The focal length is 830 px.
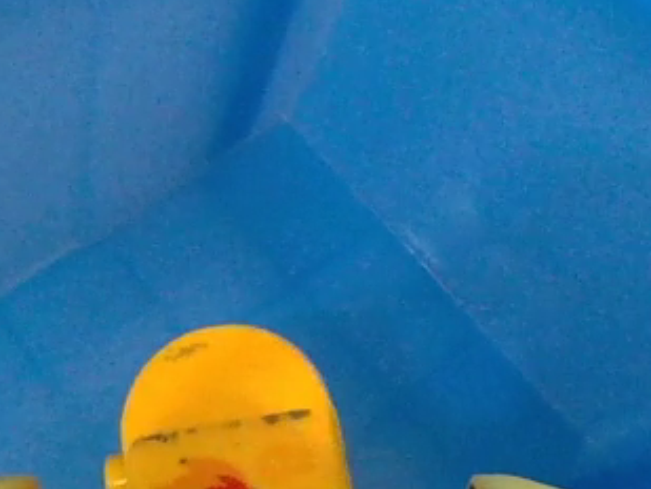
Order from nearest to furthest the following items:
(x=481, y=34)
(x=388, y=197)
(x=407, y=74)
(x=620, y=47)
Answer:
(x=620, y=47), (x=481, y=34), (x=407, y=74), (x=388, y=197)

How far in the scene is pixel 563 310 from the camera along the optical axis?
0.201m

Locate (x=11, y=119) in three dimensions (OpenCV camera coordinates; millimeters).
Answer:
(-57, -23, 144)

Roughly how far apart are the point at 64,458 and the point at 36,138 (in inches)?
3.08

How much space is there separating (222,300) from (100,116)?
2.69 inches

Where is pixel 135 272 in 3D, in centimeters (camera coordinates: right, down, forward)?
(-5.0, 0.7, 21.4)

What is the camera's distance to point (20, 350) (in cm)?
19.6

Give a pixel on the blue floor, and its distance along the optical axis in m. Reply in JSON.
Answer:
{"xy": [390, 344], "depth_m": 0.223}

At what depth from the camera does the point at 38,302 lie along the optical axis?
0.665ft

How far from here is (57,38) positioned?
13.6 centimetres

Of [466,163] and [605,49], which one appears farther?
[466,163]

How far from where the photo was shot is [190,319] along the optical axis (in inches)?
8.40

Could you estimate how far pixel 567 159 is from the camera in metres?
0.180

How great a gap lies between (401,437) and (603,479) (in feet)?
0.156

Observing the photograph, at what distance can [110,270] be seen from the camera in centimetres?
21.2

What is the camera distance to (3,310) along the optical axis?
0.199 meters

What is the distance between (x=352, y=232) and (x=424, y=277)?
0.023m

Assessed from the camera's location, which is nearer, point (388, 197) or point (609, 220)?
point (609, 220)
